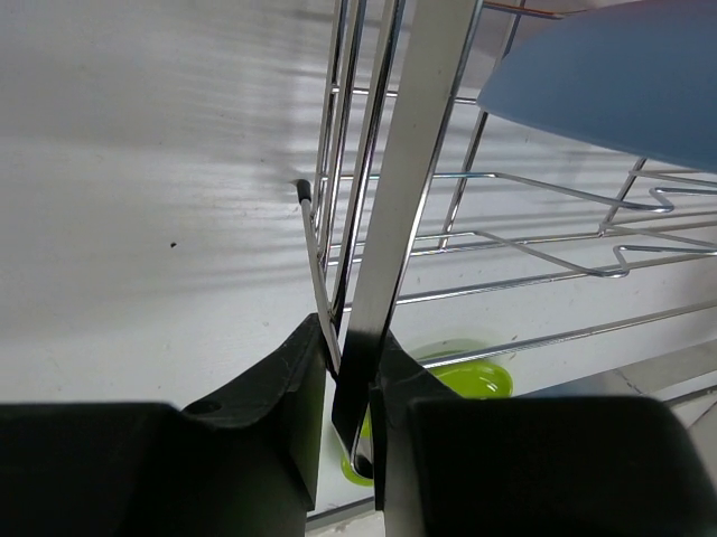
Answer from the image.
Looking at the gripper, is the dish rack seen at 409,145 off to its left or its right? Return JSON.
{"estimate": "right"}
